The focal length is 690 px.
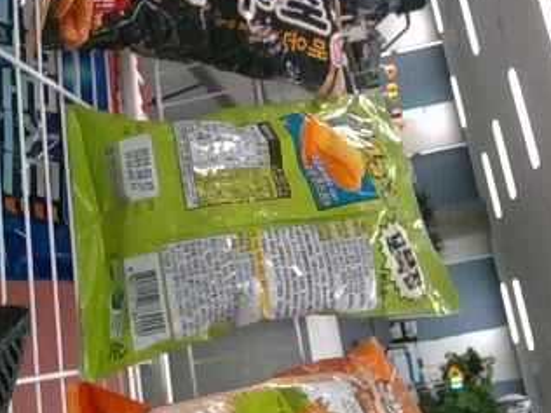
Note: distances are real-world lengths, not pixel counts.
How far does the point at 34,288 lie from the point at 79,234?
0.286ft

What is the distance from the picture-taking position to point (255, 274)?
0.400 meters

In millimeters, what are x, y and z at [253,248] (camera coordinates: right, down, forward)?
(-12, 23, 403)

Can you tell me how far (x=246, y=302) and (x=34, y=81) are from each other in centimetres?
22.6

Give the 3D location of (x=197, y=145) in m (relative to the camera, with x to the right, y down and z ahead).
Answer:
(-0.046, -0.037, 0.413)

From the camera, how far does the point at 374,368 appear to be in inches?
18.17

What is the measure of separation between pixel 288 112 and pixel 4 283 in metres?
0.211

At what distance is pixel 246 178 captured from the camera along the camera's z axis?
0.415 m

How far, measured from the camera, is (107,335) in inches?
15.61

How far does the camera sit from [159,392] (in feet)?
1.568

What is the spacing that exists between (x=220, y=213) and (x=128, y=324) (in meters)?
0.080

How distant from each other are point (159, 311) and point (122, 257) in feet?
0.124

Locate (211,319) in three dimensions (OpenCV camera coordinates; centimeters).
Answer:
(-3.6, 6.4, 40.0)

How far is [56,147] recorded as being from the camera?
480 millimetres

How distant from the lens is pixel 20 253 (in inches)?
18.49

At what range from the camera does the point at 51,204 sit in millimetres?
476

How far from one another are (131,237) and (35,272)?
0.117 m

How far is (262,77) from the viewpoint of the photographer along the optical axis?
46.4 cm
